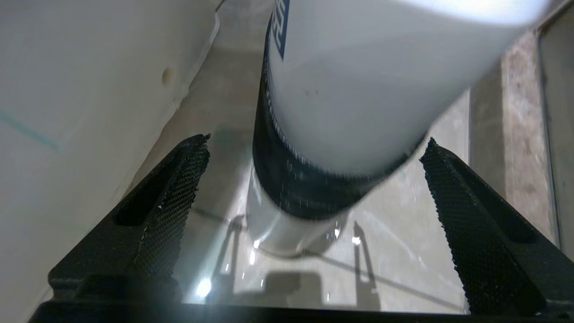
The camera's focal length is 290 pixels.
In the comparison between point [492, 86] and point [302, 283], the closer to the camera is point [302, 283].
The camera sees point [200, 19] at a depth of 29.9 cm.
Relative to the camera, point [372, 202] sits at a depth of 29.3 cm.
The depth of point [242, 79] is 33.2 cm.
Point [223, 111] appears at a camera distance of 31.3 cm.
